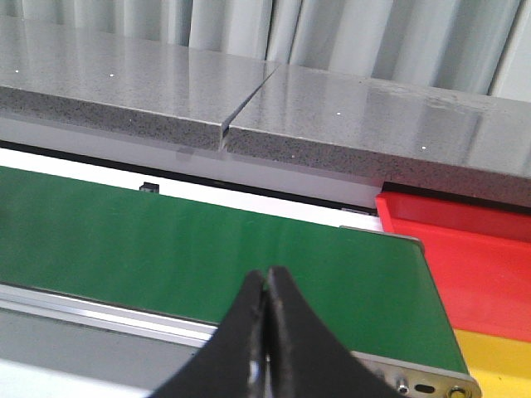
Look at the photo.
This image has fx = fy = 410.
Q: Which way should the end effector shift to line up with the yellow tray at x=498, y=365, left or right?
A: right
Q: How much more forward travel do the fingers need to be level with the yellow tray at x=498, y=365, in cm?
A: 16.8
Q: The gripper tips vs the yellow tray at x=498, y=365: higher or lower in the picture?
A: higher
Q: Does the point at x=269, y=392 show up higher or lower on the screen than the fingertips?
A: lower
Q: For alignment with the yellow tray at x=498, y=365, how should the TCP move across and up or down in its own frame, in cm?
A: 18.8 to the right, 18.2 down
